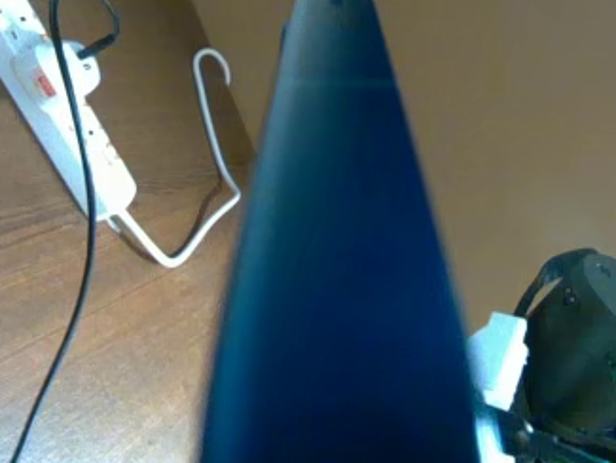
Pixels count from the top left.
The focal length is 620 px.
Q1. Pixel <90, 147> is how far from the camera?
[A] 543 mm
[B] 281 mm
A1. A

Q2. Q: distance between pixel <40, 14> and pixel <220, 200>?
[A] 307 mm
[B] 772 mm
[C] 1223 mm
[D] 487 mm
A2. A

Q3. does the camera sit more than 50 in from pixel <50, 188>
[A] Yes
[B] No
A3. B

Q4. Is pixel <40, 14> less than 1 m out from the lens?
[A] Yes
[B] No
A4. A

